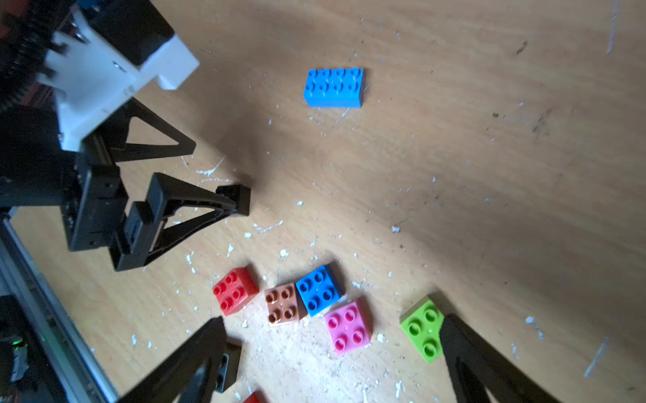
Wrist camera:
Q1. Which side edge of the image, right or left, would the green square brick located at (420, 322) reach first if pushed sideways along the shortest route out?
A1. right

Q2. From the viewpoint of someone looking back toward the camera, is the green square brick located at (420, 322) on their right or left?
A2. left

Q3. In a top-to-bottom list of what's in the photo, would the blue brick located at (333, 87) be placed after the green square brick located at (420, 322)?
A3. no

